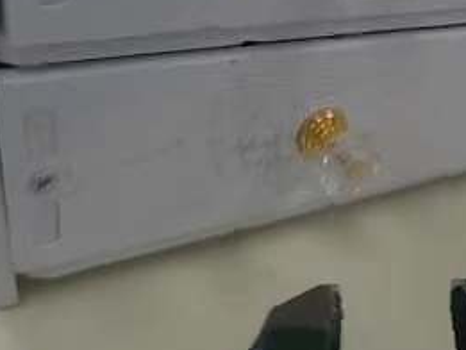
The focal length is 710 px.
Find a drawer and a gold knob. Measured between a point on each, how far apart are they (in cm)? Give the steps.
Drawer: at (129, 154), depth ≈ 14.5 cm
Gold knob: at (324, 127), depth ≈ 17.3 cm
Offset in the image plane ≈ 4.1 cm
Depth offset = 17.3 − 14.5 = 2.8 cm
Straight-line distance = √(offset in the image plane² + depth offset²) = √(4.1² + 2.8²) = 5.0 cm
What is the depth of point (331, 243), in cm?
20.1
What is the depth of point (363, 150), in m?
0.19
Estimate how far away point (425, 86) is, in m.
0.18
